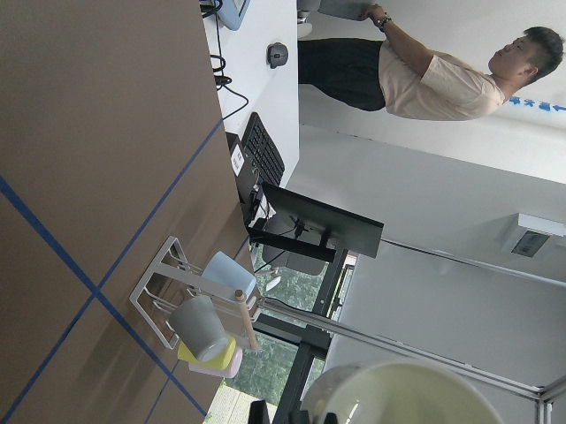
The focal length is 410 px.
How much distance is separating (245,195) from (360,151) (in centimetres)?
146.8

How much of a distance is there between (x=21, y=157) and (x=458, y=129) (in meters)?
2.34

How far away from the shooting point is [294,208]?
1101 mm

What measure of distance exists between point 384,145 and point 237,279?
183.9 centimetres

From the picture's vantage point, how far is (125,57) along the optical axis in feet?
1.67

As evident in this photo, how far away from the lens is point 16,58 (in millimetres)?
378

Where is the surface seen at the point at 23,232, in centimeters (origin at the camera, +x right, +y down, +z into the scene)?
(-27.7, 2.0, 43.7)

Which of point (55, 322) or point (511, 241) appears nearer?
point (55, 322)

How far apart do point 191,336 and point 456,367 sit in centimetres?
93.3

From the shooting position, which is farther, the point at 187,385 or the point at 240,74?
the point at 240,74

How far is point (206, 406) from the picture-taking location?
1196 mm

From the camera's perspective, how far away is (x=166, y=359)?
854mm

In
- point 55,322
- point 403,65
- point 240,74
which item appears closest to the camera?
point 55,322

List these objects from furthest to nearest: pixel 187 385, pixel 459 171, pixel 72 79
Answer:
pixel 459 171 → pixel 187 385 → pixel 72 79

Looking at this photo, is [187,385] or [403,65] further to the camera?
[403,65]

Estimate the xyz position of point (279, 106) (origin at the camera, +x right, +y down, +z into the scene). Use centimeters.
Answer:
(-1.2, -37.0, 140.7)

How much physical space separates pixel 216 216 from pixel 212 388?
1.923ft

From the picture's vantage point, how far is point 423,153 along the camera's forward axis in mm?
2296

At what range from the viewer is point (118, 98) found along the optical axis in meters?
0.52

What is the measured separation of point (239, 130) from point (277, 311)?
0.61 meters

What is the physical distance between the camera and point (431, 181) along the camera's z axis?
2.44 metres

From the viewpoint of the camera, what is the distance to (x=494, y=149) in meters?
2.25

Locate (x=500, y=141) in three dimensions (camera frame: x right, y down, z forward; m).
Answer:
(1.200, -0.402, 2.275)
